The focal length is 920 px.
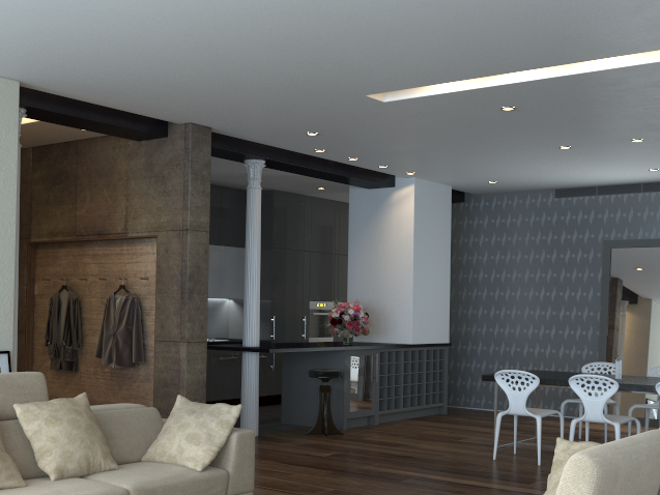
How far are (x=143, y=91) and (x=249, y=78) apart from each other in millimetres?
974

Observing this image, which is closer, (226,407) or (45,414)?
(45,414)

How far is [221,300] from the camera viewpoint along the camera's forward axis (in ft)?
42.5

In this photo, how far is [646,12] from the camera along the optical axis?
5.15 meters

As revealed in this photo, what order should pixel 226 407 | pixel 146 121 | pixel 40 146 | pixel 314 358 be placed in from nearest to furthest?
pixel 226 407
pixel 146 121
pixel 40 146
pixel 314 358

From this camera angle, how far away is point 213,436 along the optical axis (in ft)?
17.7

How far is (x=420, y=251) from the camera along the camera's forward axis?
1148cm

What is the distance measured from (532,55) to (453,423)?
238 inches

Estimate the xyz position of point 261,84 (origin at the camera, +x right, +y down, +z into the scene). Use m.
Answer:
(-0.51, -1.21, 6.87)

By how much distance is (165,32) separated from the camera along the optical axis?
5633 mm

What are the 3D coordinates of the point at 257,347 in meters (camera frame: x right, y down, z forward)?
(-0.75, 1.03, 9.42)

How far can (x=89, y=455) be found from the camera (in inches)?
198

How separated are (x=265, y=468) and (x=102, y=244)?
2961 millimetres

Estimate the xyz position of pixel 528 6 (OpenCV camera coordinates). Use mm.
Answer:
(1077, -1303, 5078)

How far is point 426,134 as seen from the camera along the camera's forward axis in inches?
341

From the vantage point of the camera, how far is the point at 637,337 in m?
11.3

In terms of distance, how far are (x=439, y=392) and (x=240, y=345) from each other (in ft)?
11.0

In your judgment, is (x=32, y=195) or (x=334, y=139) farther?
(x=32, y=195)

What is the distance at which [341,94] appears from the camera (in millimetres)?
7162

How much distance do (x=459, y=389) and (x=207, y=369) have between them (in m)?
3.64

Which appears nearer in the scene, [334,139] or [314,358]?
[334,139]

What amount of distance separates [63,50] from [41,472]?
9.05 ft

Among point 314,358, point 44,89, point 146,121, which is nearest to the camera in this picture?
point 44,89
